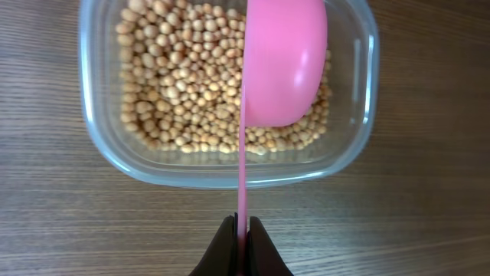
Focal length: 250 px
I'm trying to aim at the pink scoop near column 286, row 22 — tell me the sideways and up/down shift. Report lengths in inches. Just the number. Positive means right and up. [+0.7, +2.8]
Along the gripper's pointing direction, would the pink scoop near column 286, row 22 lie beyond a 4 in advance? True or false? False
how far sideways is the bowl near column 201, row 169 from the tool tip
Report lengths in inches. Just the number. Use signs: + is right. -0.9
Teleop check — nudging the hand 1 in forward, would it still be short of the bowl near column 201, row 169? True or false? True
